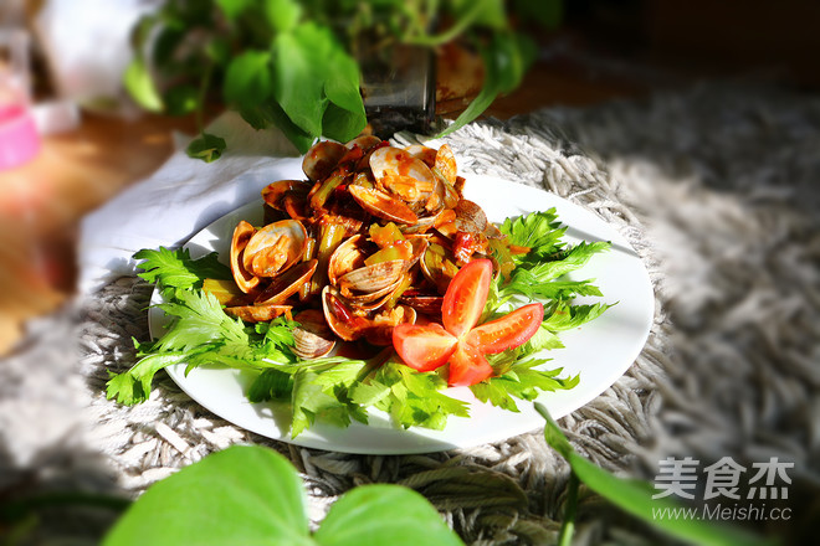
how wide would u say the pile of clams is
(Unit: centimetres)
Around 13.0 centimetres
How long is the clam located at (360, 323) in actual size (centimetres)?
Around 4.2 centimetres
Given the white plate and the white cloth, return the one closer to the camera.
The white plate
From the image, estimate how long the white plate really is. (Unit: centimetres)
Around 21.9 centimetres
